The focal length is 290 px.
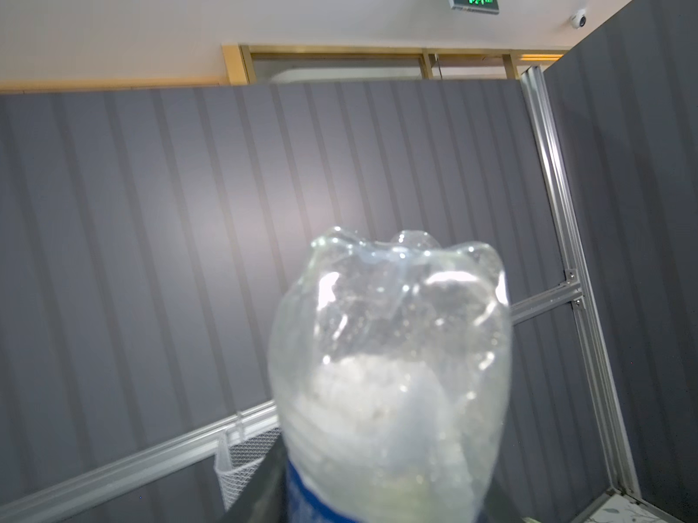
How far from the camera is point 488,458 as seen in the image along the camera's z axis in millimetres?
73

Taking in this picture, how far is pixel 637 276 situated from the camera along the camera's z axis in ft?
1.819

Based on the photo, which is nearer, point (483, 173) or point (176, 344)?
point (176, 344)

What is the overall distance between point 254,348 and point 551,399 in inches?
25.40

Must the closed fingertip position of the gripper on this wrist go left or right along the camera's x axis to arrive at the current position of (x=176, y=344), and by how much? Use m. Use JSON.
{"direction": "left", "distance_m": 0.248}

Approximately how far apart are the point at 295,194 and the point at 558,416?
0.726 m

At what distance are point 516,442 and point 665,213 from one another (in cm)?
50.3

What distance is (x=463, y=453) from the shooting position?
6.8 centimetres

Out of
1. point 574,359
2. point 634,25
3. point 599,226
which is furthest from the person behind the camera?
point 574,359

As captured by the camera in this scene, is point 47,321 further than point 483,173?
No

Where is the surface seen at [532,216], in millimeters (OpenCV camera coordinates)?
(421, -96, 643)

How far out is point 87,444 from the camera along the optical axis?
0.399m

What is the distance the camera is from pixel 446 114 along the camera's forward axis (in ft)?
1.938

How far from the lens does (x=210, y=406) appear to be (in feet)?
1.442

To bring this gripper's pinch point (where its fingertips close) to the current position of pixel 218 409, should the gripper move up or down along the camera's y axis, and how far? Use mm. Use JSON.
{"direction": "down", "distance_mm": 151}

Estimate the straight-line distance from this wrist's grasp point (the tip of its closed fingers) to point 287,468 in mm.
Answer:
29

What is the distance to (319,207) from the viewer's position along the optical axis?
1.647 ft

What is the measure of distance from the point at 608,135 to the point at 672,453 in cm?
63.0

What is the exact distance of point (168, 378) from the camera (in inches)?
16.83

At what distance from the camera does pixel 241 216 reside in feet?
1.530

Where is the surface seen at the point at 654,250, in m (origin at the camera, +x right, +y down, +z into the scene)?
(0.585, -0.019, 0.521)

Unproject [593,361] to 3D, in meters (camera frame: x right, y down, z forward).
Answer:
(0.583, 0.222, 0.658)

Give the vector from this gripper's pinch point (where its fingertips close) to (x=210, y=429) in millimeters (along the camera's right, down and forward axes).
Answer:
(-199, 170, 335)

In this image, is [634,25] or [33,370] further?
[634,25]

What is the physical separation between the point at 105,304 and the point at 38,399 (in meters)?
0.123

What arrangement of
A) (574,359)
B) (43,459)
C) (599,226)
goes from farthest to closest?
(574,359) → (599,226) → (43,459)

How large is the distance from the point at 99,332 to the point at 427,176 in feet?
1.842
